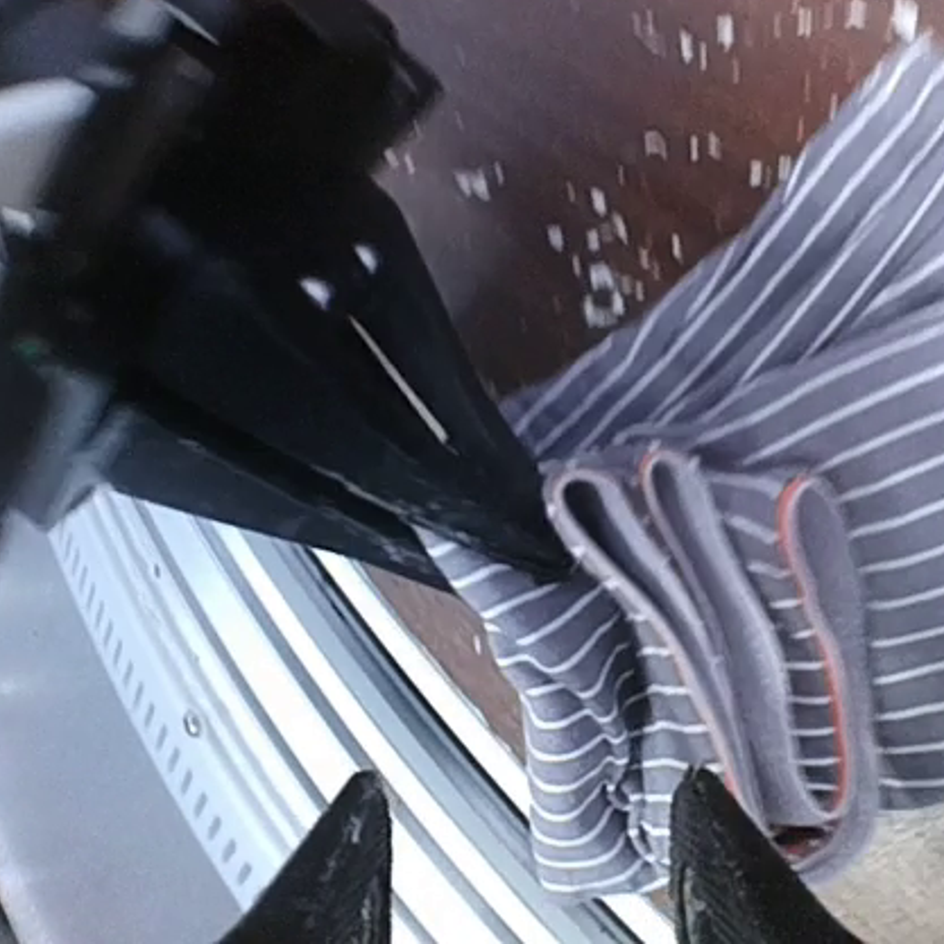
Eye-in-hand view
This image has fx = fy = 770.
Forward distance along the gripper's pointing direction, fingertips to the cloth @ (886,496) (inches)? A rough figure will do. ~2 in
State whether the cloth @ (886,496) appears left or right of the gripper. right
